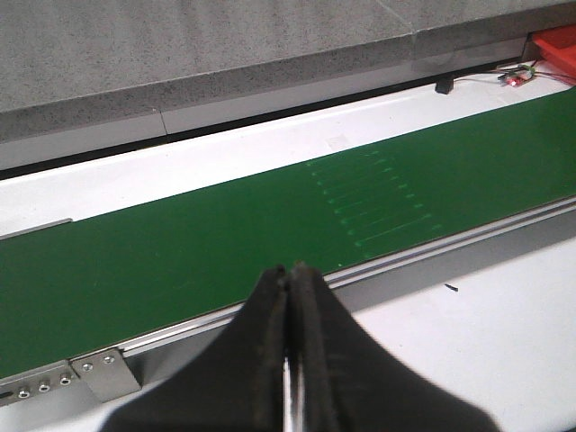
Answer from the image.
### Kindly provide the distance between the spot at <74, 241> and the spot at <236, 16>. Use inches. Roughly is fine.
Roughly 18 inches.

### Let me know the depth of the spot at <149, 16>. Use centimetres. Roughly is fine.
73 centimetres.

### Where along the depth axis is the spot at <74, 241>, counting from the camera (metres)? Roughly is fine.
It's roughly 0.41 metres from the lens.

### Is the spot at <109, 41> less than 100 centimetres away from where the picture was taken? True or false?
True.

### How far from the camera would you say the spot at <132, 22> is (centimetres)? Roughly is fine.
Estimated at 72 centimetres.

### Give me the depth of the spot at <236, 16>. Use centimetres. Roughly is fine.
The camera is 71 centimetres from the spot at <236, 16>.

